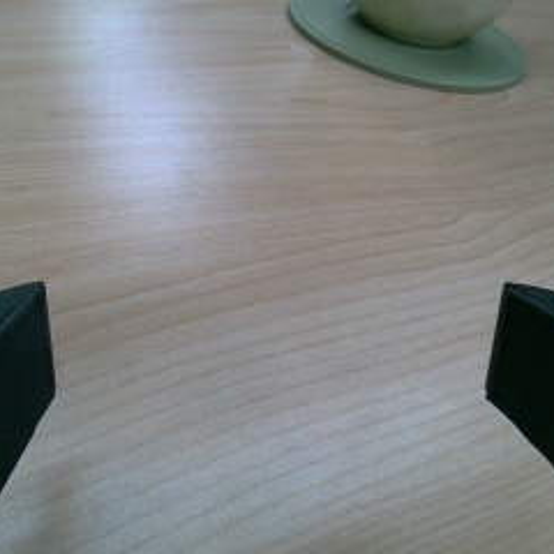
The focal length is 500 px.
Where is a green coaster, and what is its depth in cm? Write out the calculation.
Pixel: (476, 65)
Edges: (298, 28), (526, 68)
Apparent span = √((526 − 298)² + (68 − 28)²) = 231 px
Real span ≈ 14.6 cm
Distance from the camera = focal length × real span / apparent span = 500 × 14.6 / 231 = 31.6 cm
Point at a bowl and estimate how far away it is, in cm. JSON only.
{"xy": [421, 21], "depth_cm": 29.1}
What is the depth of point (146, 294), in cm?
15.5
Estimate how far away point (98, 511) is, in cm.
11.2
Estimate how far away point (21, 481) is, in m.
0.113
